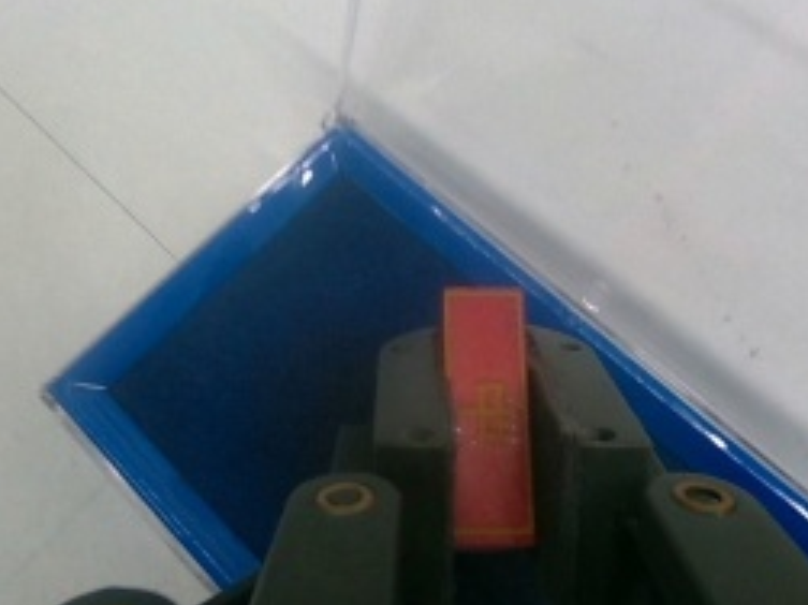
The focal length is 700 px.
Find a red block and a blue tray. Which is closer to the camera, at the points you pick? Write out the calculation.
Red block: pixel (481, 310), depth ≈ 9.6 cm
Blue tray: pixel (210, 394), depth ≈ 13.7 cm
Depths: 9.6 < 13.7
Closer to the camera: red block
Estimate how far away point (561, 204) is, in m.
0.162
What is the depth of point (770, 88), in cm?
16.8
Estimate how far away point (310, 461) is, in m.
0.131
